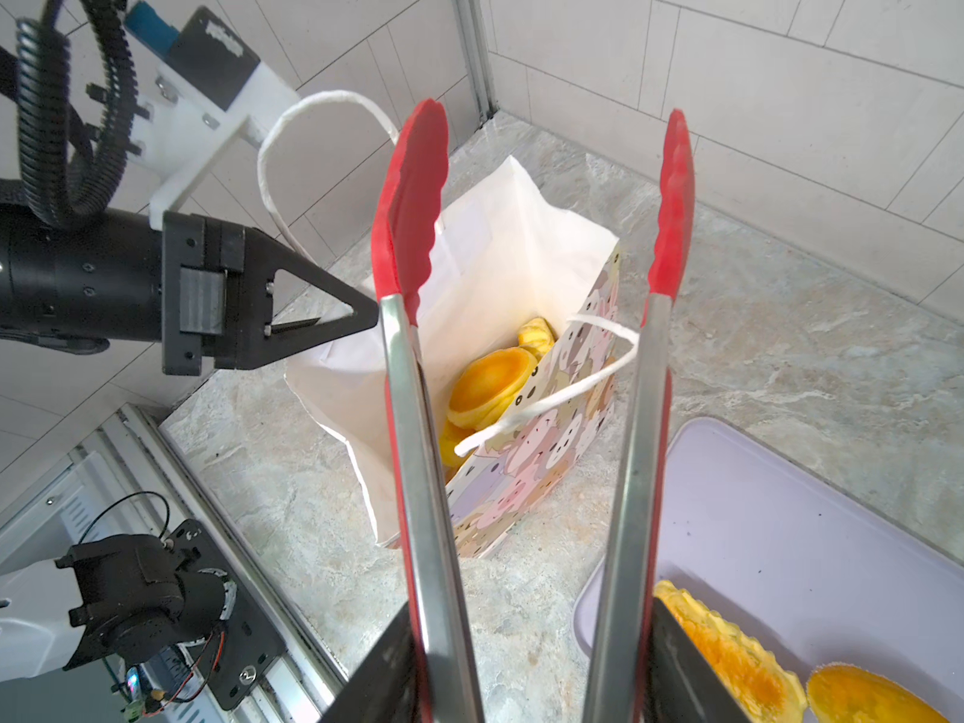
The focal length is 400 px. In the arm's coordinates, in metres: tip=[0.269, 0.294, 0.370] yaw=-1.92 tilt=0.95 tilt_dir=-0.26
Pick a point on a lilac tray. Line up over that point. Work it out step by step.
Lilac tray: at (826, 583)
Where the gripper would land: (570, 618)
Offset right in the picture ≈ 0.249 m
Offset up in the picture ≈ 0.025 m
Picture right, in the arm's axes = (cos(yaw), sin(yaw)) = (cos(-1.92), sin(-1.92)) = (-0.342, -0.940)
Picture up, in the arm's axes = (-sin(yaw), cos(yaw)) = (0.940, -0.342)
Move = offset right × picture right + offset up × picture up = 0.249 × (-0.342, -0.940) + 0.025 × (0.940, -0.342) = (-0.062, -0.243) m
New position = tip + move = (0.269, 0.294) + (-0.062, -0.243) = (0.207, 0.051) m
Length of the move = √((-0.062)² + (-0.243)²) = 0.251 m
Lined up already (within 0.02 m)? 0.251 ≥ 0.02, so no
